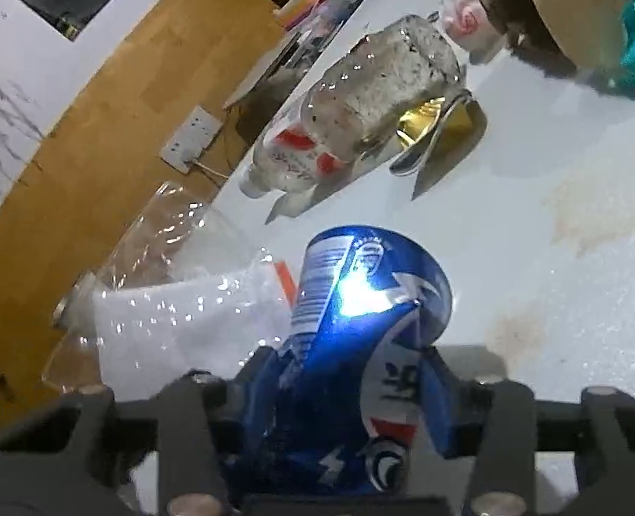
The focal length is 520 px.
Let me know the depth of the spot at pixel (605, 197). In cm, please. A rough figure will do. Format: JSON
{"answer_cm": 17}
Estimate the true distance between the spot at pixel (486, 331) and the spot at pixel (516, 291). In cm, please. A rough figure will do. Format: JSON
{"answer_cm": 2}
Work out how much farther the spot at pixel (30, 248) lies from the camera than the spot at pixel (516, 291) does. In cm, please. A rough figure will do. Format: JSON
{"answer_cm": 96}
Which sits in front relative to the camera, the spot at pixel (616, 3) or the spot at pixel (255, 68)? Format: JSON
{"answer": "spot at pixel (616, 3)"}
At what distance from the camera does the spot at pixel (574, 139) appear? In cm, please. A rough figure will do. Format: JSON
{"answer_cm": 21}
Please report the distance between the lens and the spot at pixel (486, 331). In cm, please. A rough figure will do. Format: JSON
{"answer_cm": 19}
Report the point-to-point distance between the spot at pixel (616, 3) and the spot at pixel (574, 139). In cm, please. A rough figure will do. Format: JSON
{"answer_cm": 7}
